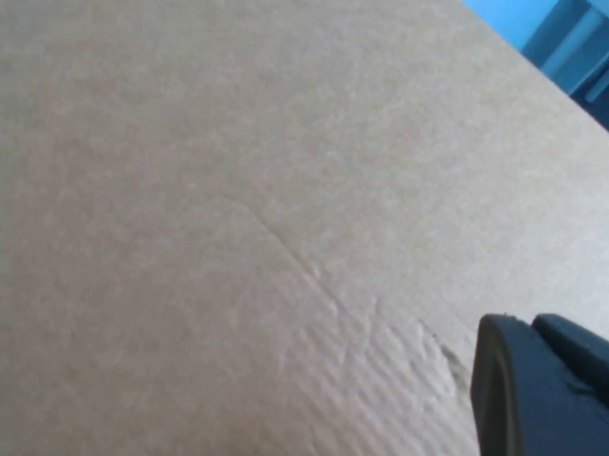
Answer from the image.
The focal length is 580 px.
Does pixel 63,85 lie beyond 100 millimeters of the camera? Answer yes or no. yes
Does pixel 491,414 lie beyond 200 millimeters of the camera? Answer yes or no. no
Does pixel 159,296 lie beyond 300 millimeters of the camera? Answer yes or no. no
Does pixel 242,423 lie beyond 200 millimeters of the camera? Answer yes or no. no
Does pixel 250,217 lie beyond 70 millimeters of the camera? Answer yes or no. yes
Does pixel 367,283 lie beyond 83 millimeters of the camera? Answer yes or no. yes
